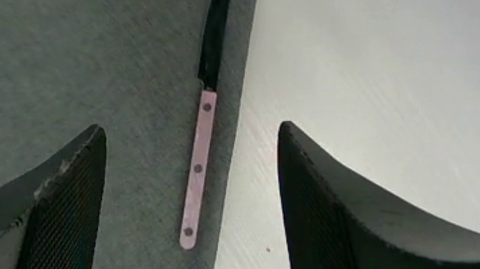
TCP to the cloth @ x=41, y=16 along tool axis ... 8 inches
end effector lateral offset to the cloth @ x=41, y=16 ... Left by 4 inches
